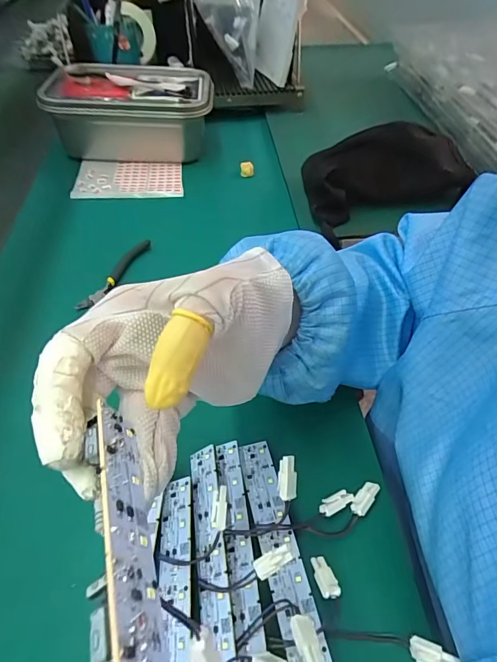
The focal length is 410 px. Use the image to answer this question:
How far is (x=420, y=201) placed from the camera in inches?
20.98

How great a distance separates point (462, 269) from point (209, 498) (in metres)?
0.225

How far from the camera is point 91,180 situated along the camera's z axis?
1.925 ft

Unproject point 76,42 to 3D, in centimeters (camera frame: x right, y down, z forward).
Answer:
(-29.9, -50.3, 70.8)

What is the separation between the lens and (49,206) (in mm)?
534

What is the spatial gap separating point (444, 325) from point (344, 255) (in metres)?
0.109

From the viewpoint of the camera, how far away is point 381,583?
30.1 cm

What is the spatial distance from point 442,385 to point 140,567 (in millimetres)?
223

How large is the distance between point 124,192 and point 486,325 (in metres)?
0.489

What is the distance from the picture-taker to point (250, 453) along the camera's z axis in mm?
315

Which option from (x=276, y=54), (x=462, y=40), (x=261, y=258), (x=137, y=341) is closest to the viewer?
(x=137, y=341)

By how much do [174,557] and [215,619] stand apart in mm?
44

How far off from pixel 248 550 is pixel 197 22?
0.879 m

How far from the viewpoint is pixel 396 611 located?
28.8 cm

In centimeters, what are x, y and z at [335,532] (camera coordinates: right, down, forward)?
(6.0, 14.0, 28.1)

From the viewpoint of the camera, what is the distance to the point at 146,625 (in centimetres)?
11.4

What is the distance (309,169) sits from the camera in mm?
543

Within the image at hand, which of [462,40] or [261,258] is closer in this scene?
[261,258]

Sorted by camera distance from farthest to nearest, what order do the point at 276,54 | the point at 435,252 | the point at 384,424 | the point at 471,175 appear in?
the point at 276,54 → the point at 471,175 → the point at 384,424 → the point at 435,252

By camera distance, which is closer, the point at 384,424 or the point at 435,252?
the point at 435,252

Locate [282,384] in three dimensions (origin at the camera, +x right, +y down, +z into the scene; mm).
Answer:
(22, 35, 269)

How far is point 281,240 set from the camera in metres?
0.246
